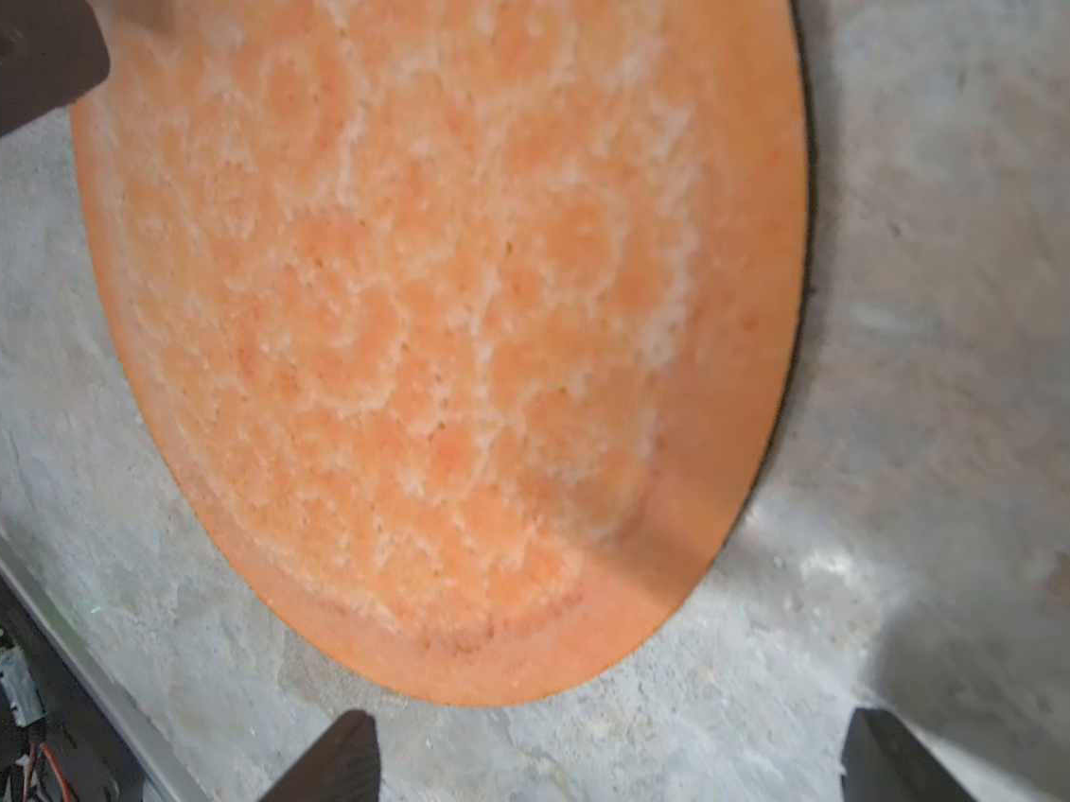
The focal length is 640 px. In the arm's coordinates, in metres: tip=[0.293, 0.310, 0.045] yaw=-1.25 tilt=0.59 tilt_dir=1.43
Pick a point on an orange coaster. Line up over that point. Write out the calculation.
Orange coaster: at (445, 141)
Spot straight below the gripper: (700, 621)
Error right in the picture ≈ -0.050 m
Error up in the picture ≈ 0.082 m
Picture right, in the arm's axes = (cos(yaw), sin(yaw)) = (cos(-1.25), sin(-1.25)) = (0.315, -0.949)
Picture up, in the arm's axes = (-sin(yaw), cos(yaw)) = (0.949, 0.315)
Move = error right × picture right + error up × picture up = -0.050 × (0.315, -0.949) + 0.082 × (0.949, 0.315) = (0.062, 0.073) m
Target = tip + move = (0.293, 0.310) + (0.062, 0.073) = (0.355, 0.383) m
Length of the move = √(0.062² + 0.073²) = 0.096 m
Lined up before moving (within 0.02 m)? 0.096 ≥ 0.02, so no
